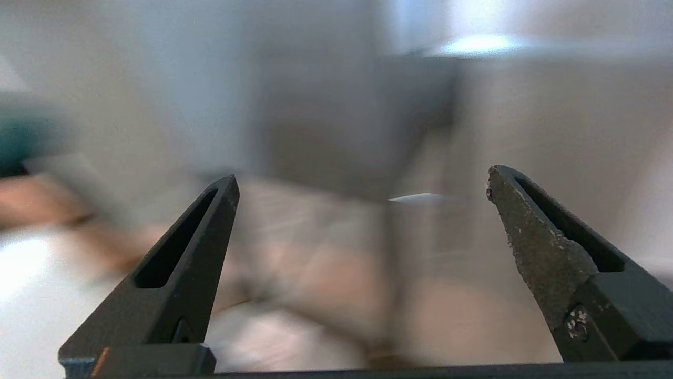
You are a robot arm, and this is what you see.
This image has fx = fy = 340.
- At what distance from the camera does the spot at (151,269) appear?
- 3.2 inches
